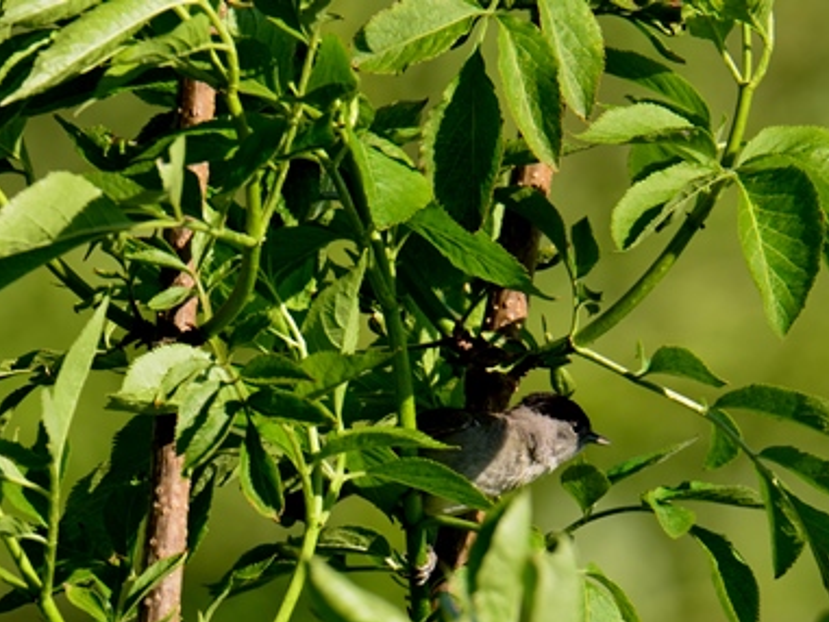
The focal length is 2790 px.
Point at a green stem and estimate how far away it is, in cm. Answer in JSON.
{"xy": [399, 368], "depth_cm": 116.8}
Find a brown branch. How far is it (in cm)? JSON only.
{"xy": [166, 429], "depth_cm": 122.4}
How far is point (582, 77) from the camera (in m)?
1.128
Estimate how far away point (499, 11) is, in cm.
114.9
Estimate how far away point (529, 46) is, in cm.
113.6
